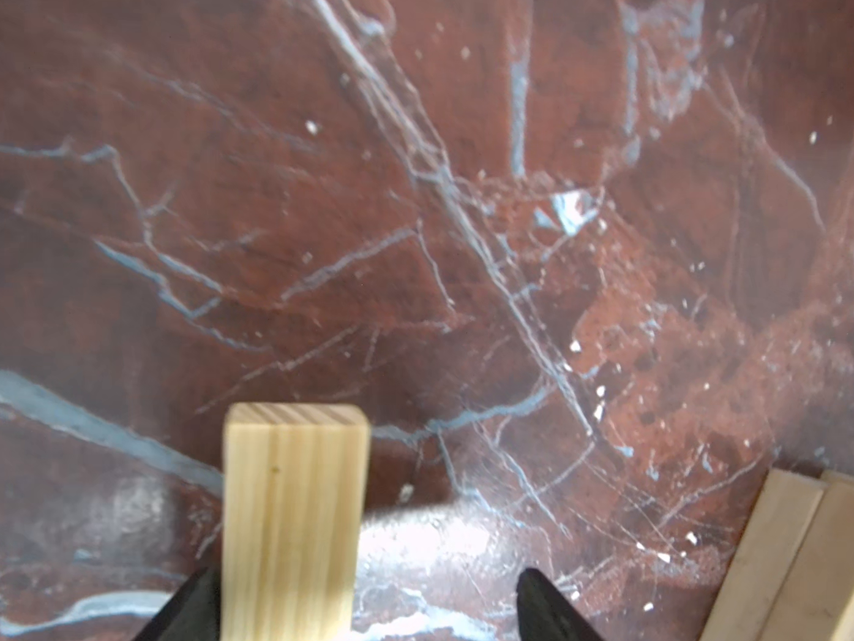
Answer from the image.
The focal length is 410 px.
Operator: If the image were flipped left-to-right, on which side of the pale wood block at (790,494) would the stray pale block at (297,448) be, left or right?
Robot: right
Operator: If the only one of the stray pale block at (297,448) and the pale wood block at (790,494) left unmoved is the one nearest the lens, is the pale wood block at (790,494) left unmoved?
Robot: no
Operator: If the pale wood block at (790,494) tows the stray pale block at (297,448) behind it, which way is the pair heading in the image, right or left?
Robot: right
Operator: If something moved straight from the lens to each object at the same pace, which trip, to the stray pale block at (297,448) or the pale wood block at (790,494), would be quicker?
Robot: the stray pale block
